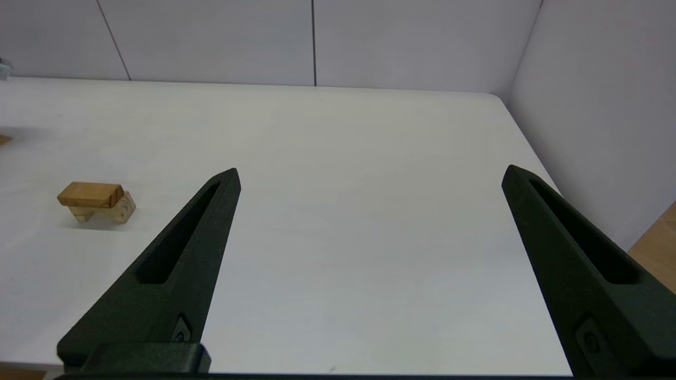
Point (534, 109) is 0.8 inches above the tabletop.
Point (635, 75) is 5.7 inches above the tabletop.
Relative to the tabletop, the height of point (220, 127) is 0.0 inches.
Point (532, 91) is 1.6 inches above the tabletop.
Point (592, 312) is 8.9 inches above the tabletop.
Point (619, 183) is 1.5 inches above the tabletop.
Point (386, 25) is 4.9 inches above the tabletop.
